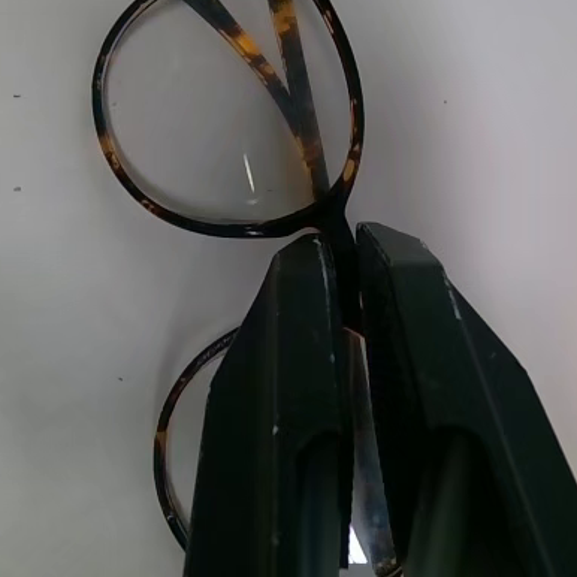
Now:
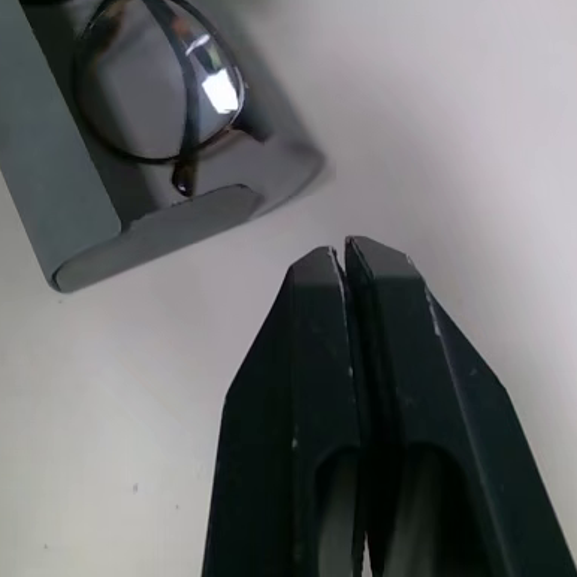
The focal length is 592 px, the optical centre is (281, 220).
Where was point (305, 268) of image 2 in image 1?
on the gripper
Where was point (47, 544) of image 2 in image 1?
out of view
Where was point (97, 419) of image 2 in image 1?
out of view
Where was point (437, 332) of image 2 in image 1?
on the gripper
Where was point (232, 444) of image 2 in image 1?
on the gripper
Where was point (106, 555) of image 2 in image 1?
out of view
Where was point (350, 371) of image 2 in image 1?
on the gripper
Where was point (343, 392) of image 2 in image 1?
on the gripper
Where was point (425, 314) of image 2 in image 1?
on the gripper
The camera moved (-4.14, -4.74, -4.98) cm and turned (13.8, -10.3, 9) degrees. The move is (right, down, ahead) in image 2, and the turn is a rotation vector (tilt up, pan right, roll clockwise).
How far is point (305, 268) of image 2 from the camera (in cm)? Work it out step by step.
Same point in image 1: it moves with the camera, so can't triangulate
Estimated depth ≈ 8.2 cm
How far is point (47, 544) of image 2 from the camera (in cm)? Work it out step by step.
Same point in image 1: out of view, so can't triangulate
Estimated depth ≈ 13.1 cm
